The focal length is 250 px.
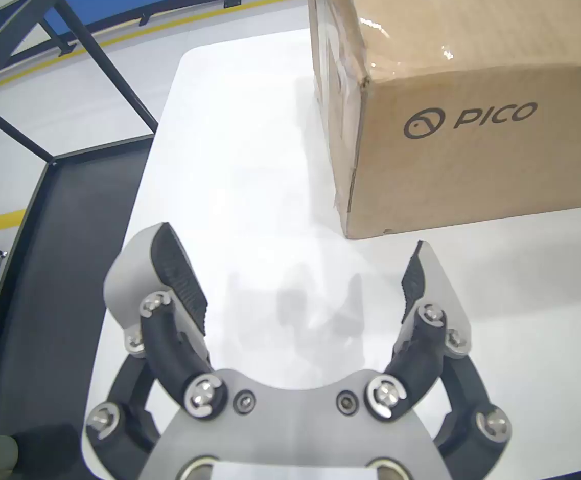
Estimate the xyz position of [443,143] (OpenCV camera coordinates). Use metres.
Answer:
(0.086, -0.054, 0.132)

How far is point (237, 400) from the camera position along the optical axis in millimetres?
61

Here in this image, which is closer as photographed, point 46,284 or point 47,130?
point 46,284

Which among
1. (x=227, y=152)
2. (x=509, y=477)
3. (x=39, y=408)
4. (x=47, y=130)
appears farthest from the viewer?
(x=47, y=130)

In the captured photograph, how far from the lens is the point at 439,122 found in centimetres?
11.8

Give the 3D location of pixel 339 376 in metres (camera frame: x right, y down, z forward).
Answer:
(0.039, 0.112, 0.200)

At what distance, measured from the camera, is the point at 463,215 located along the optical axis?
0.696 feet

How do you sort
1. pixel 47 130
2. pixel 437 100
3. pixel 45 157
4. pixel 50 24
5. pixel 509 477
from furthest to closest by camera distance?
pixel 50 24 → pixel 47 130 → pixel 45 157 → pixel 509 477 → pixel 437 100

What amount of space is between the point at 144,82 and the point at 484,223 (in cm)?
194.7

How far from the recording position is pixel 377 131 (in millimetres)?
121

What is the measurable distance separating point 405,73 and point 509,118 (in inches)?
2.81

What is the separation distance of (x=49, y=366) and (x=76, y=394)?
0.084 m

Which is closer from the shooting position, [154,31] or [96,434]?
[96,434]

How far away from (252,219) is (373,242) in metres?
0.127

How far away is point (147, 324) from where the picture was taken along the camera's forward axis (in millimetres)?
74

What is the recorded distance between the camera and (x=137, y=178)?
0.609 m

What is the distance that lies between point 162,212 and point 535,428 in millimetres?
401

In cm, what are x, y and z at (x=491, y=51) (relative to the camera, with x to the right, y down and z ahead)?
(8.9, -8.3, 9.5)

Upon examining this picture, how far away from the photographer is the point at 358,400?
59mm

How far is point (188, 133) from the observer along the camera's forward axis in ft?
1.089

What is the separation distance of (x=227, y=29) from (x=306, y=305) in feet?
6.815

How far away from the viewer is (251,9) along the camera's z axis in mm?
1626

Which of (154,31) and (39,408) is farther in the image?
(154,31)
